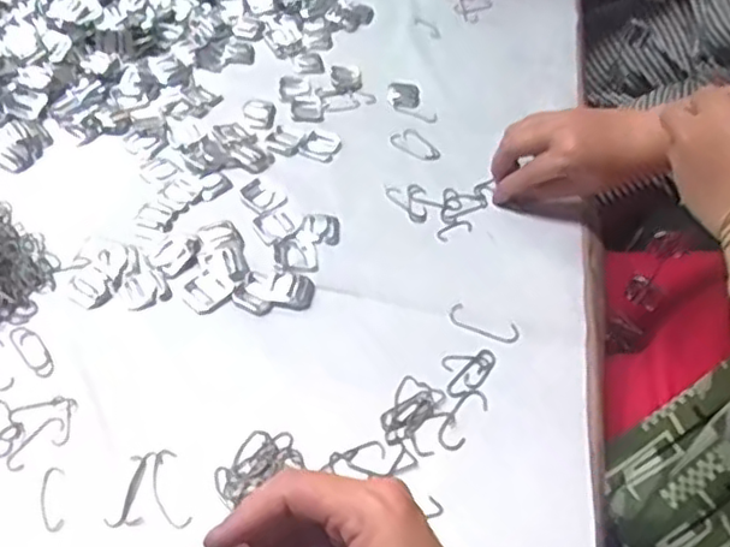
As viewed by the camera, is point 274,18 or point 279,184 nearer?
point 279,184

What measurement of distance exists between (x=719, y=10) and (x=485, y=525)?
30.37 inches

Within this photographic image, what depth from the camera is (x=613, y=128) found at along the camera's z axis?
58.1 centimetres

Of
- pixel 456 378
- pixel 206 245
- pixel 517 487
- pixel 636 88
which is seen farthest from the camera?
pixel 636 88

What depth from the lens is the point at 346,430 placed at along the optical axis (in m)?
0.489

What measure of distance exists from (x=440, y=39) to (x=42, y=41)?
1.359 feet

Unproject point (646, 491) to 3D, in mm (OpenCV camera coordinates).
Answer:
(202, 157, 550)

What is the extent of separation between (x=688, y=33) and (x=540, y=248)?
545 mm

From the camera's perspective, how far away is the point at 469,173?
2.220ft

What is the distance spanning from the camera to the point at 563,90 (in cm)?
79.0

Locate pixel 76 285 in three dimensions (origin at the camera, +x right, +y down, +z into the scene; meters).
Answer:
(-0.214, 0.009, 0.542)

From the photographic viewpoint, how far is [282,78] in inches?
29.25

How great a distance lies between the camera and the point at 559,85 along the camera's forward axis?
79.5cm

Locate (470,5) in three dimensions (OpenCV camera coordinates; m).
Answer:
(0.122, -0.311, 0.877)

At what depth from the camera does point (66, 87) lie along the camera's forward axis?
68.8 cm

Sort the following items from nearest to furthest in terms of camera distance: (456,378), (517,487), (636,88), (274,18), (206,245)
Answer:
1. (517,487)
2. (456,378)
3. (206,245)
4. (274,18)
5. (636,88)

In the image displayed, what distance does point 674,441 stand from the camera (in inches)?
21.28

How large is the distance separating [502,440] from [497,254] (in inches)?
6.76

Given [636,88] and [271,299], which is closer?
[271,299]

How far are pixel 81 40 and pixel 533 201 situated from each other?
0.458m

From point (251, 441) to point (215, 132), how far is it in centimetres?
31.8

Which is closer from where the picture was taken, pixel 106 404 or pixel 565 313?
pixel 106 404

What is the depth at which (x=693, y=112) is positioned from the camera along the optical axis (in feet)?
1.650
